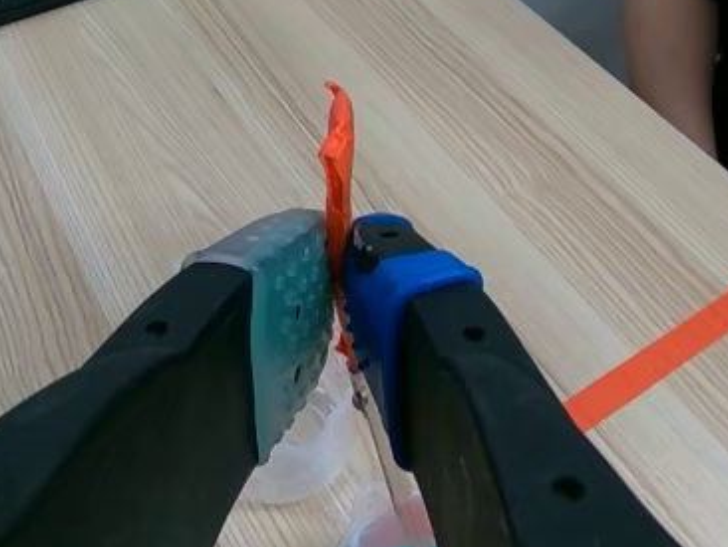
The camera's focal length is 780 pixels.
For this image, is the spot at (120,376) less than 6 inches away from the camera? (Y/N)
Y.
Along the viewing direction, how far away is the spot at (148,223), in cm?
Roughly 52.0 centimetres.
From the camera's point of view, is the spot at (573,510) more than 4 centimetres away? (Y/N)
Y.
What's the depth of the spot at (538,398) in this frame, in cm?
Roughly 7.8 centimetres.
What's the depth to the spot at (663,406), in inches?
Roughly 17.1 inches.
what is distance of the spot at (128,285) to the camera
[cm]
Roughly 49.4 centimetres.
